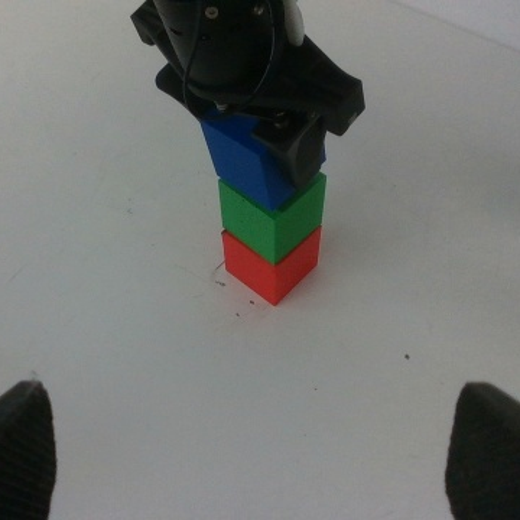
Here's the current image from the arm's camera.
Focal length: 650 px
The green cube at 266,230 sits 30 centimeters from the gripper's fingertips.
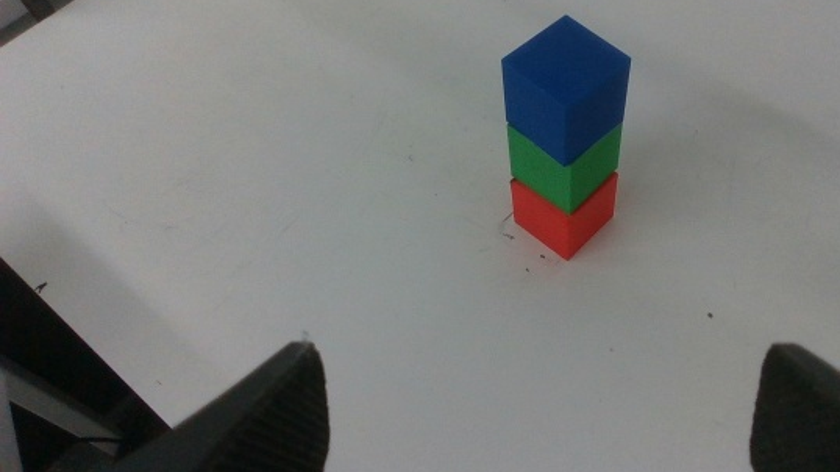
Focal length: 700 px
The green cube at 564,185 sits 30 centimeters from the gripper's fingertips.
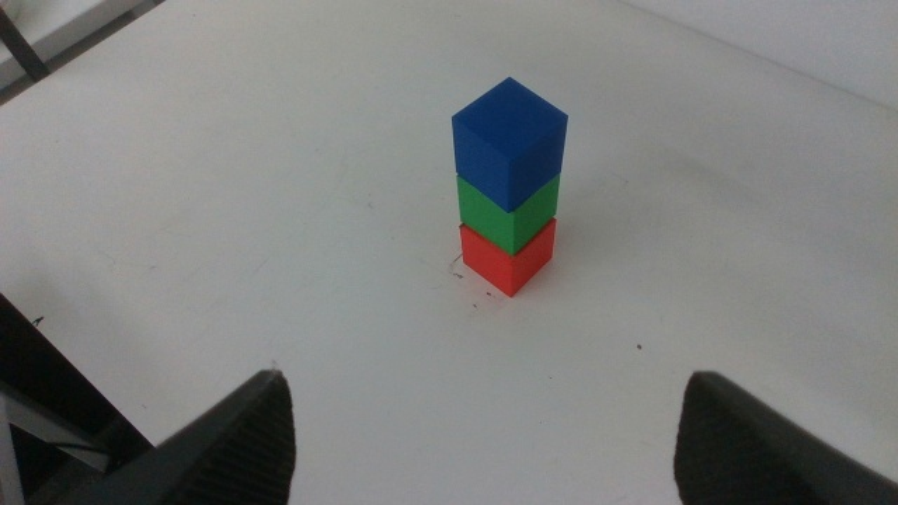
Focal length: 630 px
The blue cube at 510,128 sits 27 centimeters from the gripper's fingertips.
